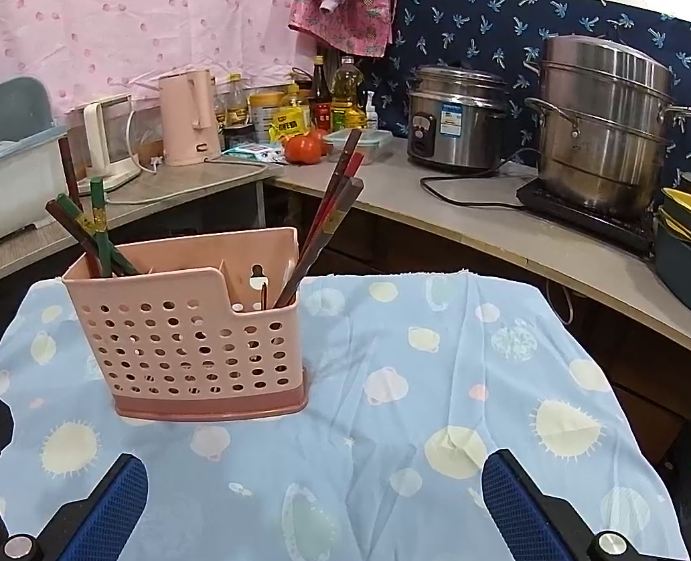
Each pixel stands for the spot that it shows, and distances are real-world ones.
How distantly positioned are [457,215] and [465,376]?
0.409 meters

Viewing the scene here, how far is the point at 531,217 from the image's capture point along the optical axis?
29.01 inches

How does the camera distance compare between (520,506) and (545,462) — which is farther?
(545,462)

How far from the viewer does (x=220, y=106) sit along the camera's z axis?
1121 millimetres

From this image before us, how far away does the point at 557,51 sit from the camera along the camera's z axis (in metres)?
0.605

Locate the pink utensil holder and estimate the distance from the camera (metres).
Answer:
(192, 335), 0.295 metres

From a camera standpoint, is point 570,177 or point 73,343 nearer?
point 73,343

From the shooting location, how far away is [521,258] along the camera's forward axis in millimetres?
582

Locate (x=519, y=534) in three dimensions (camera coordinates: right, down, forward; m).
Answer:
(0.040, 0.054, 0.073)

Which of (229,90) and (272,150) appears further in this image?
(229,90)

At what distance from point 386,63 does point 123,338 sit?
130.4 centimetres

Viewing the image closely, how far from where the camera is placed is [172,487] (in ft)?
0.885

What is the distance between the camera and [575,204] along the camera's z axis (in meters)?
0.692

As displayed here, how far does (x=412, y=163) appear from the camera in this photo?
104.1 cm

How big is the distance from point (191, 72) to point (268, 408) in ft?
2.800

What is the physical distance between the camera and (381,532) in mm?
244

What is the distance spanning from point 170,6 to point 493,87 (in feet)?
2.809

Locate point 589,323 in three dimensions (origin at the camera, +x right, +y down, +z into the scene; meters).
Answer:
(0.424, 0.058, 0.630)
